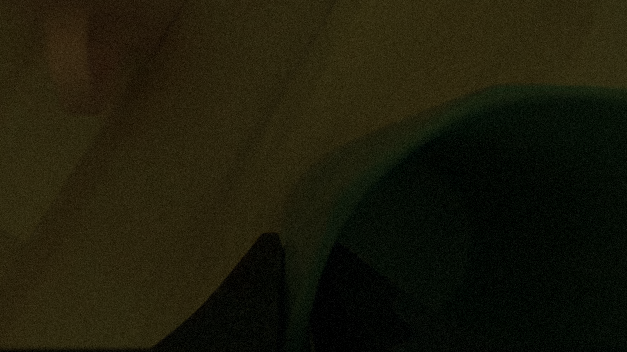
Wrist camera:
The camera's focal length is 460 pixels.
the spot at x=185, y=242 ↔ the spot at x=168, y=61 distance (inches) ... 3.5
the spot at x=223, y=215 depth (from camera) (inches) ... 8.7
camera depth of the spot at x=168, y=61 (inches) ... 8.7
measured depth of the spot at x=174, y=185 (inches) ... 8.6
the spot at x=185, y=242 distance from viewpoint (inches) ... 8.6
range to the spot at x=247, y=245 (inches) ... 8.8
